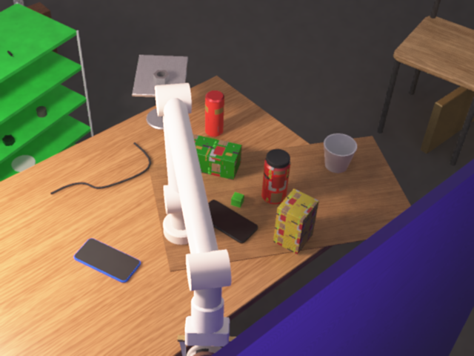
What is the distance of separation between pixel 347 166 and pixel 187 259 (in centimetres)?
76.5

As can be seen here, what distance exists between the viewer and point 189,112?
1.54m

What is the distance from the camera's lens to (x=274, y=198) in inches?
69.44

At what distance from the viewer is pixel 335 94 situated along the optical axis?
355.2 cm

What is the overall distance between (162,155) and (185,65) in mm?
264

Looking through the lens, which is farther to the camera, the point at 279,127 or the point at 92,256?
the point at 279,127

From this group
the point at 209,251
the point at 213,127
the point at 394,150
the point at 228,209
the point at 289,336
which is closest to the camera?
the point at 289,336

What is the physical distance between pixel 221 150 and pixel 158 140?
0.726ft

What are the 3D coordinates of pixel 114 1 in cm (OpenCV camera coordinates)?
(-73.7, -105.8, 409.8)

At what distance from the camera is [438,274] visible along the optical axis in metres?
1.31

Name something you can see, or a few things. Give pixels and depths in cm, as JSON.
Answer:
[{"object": "can", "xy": [214, 113], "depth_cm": 190.0}]

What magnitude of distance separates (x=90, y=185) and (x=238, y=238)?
42.4cm

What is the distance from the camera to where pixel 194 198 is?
1.34 metres

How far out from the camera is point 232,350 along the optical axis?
84.9 centimetres

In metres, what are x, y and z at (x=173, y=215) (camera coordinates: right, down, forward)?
(-0.152, 0.090, 1.636)

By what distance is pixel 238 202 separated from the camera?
1759 millimetres

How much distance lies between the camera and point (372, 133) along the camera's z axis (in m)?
3.35

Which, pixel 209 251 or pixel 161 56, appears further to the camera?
pixel 161 56
